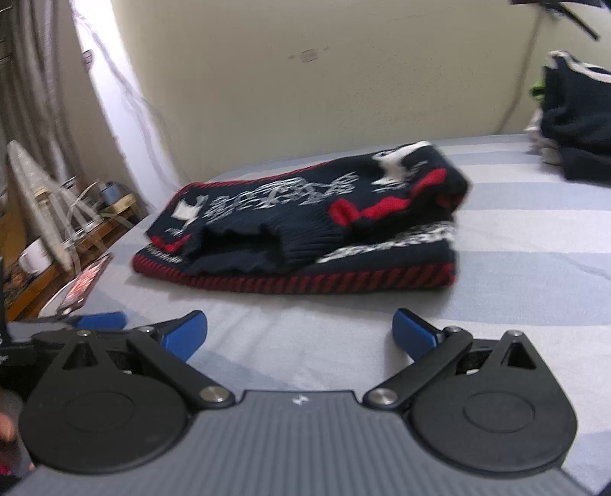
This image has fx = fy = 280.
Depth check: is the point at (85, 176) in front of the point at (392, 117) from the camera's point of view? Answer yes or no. No
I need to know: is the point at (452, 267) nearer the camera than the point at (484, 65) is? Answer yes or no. Yes
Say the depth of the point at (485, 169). 257 millimeters from the camera.
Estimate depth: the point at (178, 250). Its depth is about 293 millimeters.
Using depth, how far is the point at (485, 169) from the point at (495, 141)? It comes to 144 millimeters.
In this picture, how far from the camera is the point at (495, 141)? I'd say 335 millimeters.
